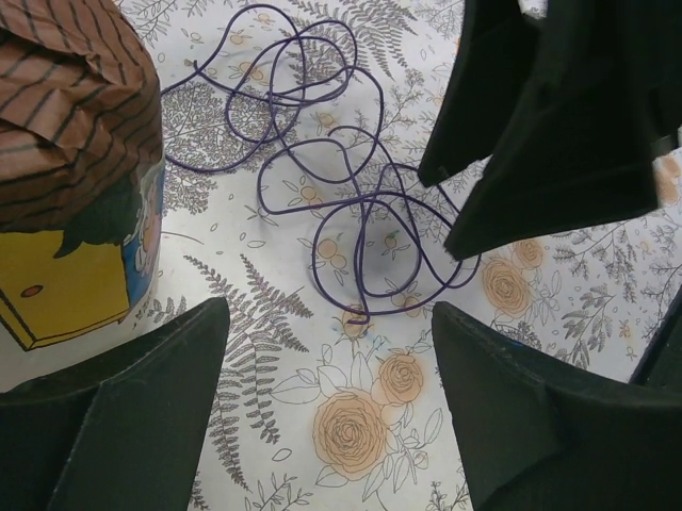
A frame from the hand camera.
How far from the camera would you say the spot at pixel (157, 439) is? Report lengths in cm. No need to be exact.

9

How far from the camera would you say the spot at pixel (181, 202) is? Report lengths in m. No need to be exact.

0.22

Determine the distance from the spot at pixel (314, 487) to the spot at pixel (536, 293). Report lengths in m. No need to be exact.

0.20

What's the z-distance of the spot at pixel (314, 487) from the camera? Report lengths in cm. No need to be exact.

19

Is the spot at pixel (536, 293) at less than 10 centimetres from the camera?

nope

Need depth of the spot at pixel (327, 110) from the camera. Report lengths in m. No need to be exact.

0.28

